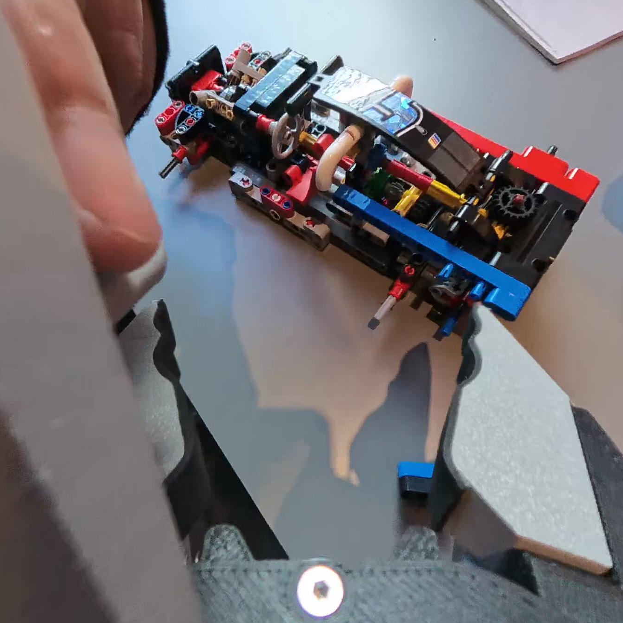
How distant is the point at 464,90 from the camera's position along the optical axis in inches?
10.86

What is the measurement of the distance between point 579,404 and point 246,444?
172 mm

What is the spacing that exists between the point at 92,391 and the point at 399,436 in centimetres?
16.7

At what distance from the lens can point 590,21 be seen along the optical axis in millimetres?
293

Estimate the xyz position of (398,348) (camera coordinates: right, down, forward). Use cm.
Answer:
(4.8, 2.2, 20.4)

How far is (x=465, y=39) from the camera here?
0.971 feet

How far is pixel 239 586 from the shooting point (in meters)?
0.048

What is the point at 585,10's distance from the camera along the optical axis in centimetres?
29.7

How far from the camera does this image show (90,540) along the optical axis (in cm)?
4.1

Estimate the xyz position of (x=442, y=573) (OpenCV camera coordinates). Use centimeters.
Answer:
(1.8, 3.6, 4.9)

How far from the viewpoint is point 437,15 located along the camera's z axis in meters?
0.308

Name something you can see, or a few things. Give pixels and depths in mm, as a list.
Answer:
- partly built lego car (375, 177): 191 mm

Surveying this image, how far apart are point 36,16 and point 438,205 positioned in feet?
0.529

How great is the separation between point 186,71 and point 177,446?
0.244 m

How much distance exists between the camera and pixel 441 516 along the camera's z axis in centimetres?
7.1
